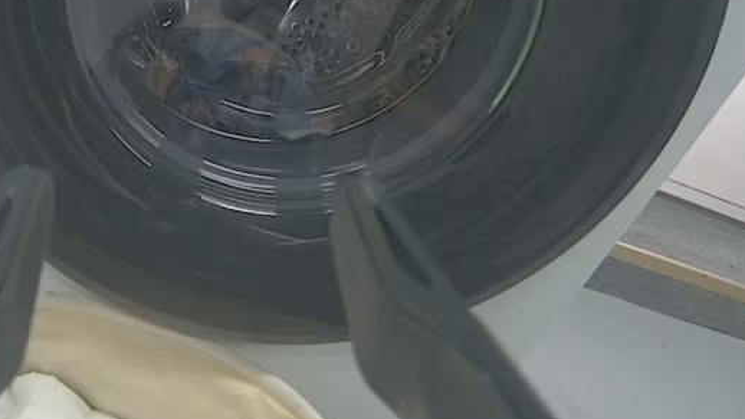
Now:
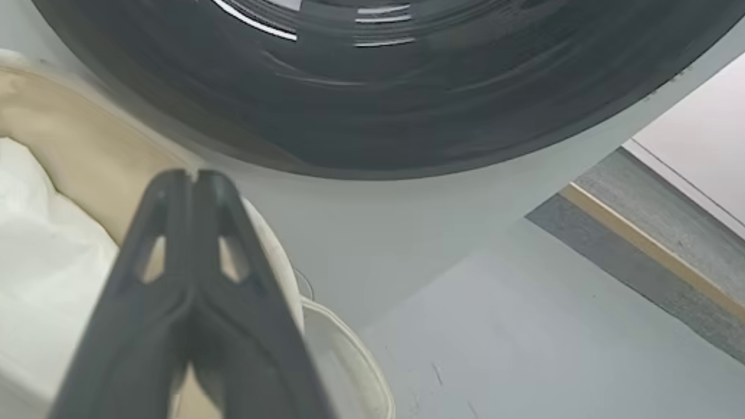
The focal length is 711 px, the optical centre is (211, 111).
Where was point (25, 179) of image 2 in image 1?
[59, 409]
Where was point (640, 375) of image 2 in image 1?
[739, 418]
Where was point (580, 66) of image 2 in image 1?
[554, 180]
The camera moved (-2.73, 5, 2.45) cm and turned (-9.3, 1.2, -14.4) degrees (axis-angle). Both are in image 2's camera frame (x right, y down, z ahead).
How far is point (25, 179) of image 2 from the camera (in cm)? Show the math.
Same point in image 1: (59, 409)
Lens distortion: small
With the camera's turn undone = (59, 409) rotated by (9.3, -1.2, 14.4) degrees = (-1, 237)
Disparity in y = 237 - 179 = 58 px
Pixels from centre = 237 - 111 = 126 px
Depth = (focal length · move down - pixels from centre · move ahead) / disparity = (711 · 5 - 126 · 2.45) / 58 = (3555 - 308.7) / 58 = 3246.3 / 58 = 56.0 cm
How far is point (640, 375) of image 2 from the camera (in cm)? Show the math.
Same point in image 1: (739, 418)
Lens distortion: too large to triangulate
Depth by eye ≈ 117.9 cm
